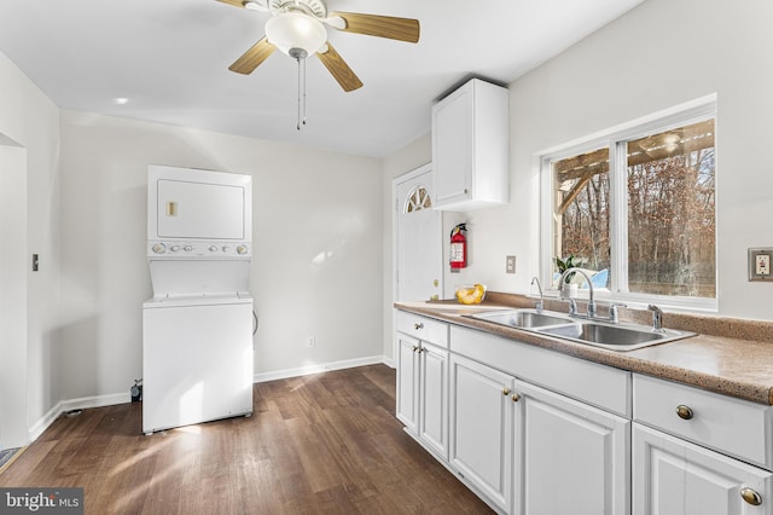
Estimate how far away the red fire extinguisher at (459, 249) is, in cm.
285.2
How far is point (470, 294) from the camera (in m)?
2.480
